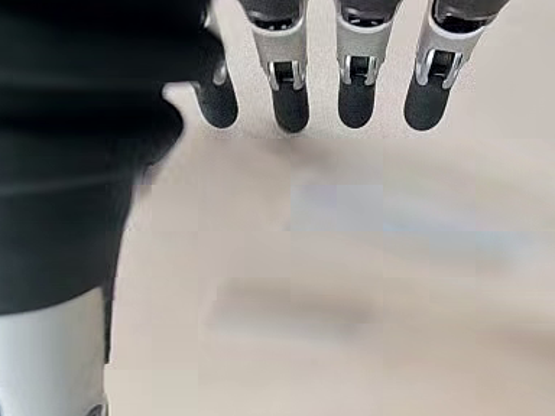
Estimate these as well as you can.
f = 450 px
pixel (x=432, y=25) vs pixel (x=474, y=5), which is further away pixel (x=432, y=25)
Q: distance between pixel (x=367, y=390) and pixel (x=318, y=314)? approx. 8.3 centimetres
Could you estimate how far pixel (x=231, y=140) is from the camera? approx. 35.2 centimetres
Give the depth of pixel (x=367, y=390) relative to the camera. approx. 38.4 centimetres
